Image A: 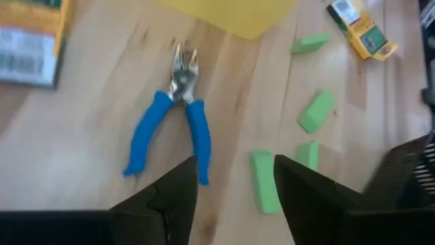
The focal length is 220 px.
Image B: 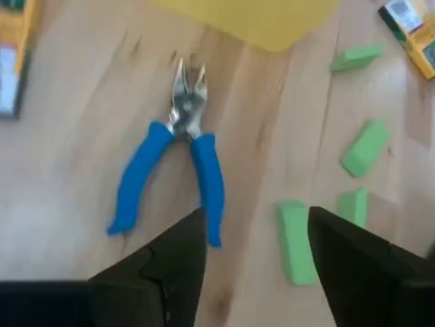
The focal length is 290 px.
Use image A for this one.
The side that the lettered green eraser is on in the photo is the right.
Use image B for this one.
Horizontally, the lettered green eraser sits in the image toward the right.
